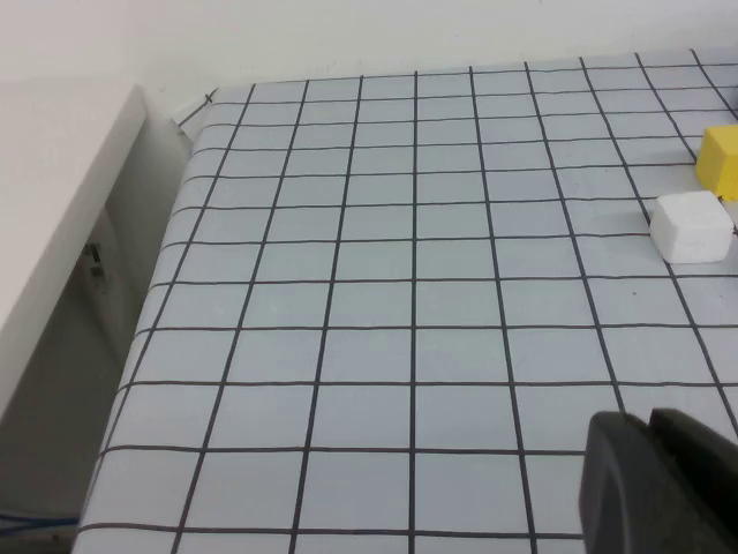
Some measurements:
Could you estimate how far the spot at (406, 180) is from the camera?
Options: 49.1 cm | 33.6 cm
49.1 cm
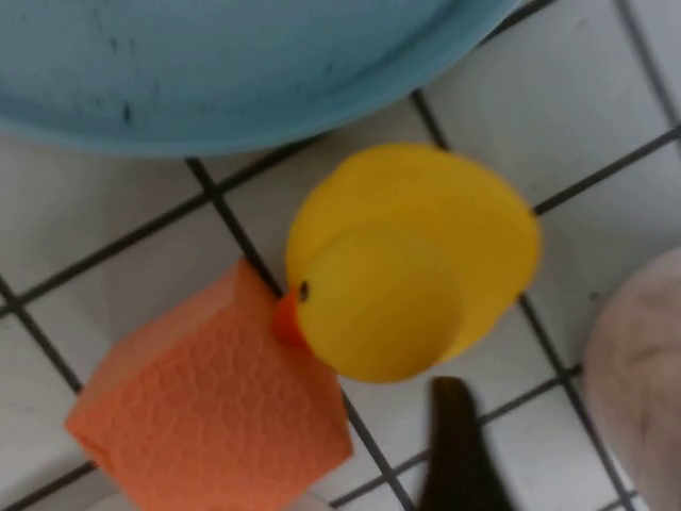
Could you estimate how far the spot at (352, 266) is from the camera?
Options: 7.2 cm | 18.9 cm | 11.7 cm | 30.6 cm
11.7 cm
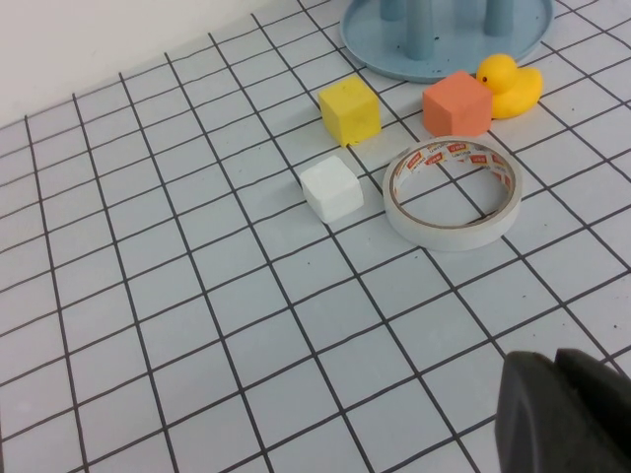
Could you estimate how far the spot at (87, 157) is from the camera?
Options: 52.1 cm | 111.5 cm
52.1 cm
